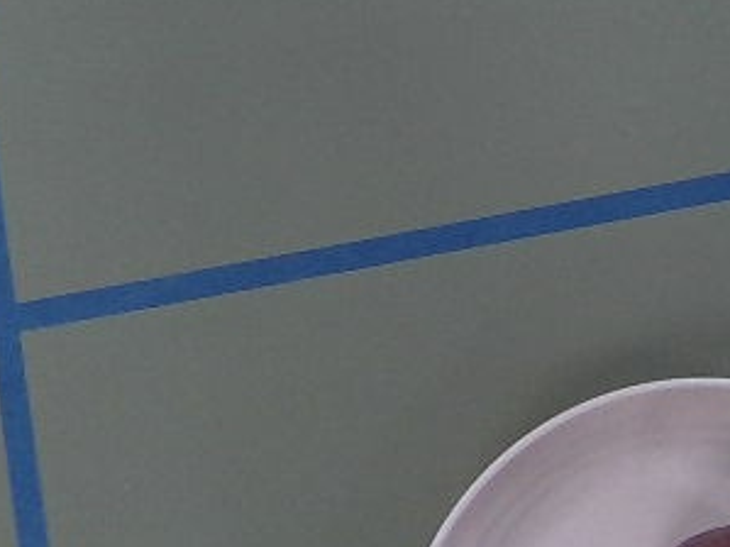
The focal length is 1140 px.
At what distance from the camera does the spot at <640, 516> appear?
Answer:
Approximately 14.8 inches.
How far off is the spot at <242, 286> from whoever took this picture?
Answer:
Approximately 15.8 inches.
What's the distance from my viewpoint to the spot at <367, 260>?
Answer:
Approximately 15.8 inches.
